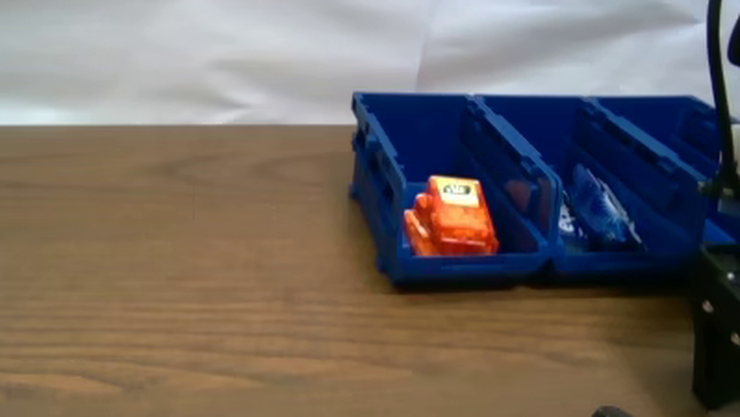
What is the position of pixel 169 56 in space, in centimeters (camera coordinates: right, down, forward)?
(-19.0, -14.5, 55.3)

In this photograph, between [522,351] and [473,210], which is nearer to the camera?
[522,351]

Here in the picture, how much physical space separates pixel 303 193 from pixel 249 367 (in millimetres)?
204

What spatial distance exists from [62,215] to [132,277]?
101 mm

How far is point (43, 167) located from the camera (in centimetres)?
49.4

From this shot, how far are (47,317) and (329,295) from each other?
0.177 meters

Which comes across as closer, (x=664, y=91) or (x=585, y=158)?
(x=585, y=158)

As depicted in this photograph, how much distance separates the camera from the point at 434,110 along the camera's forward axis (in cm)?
50.1

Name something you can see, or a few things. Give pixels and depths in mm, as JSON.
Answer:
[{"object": "tray", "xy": [444, 264], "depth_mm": 389}]

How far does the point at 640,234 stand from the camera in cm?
45.2

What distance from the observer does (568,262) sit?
40.6 cm

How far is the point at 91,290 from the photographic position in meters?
0.367

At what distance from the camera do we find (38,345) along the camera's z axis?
12.58 inches

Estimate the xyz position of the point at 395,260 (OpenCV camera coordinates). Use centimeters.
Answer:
(1.5, 3.3, 38.4)

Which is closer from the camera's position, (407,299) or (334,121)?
(407,299)

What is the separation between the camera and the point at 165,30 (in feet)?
1.772

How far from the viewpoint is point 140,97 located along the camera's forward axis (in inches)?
22.33

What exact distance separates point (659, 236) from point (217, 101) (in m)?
0.396
